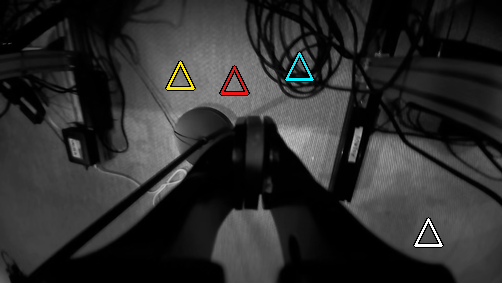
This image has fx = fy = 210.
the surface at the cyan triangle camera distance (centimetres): 33.1
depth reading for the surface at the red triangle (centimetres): 35.6
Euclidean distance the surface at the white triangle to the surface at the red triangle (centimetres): 43.2
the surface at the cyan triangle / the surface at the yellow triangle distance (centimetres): 20.6
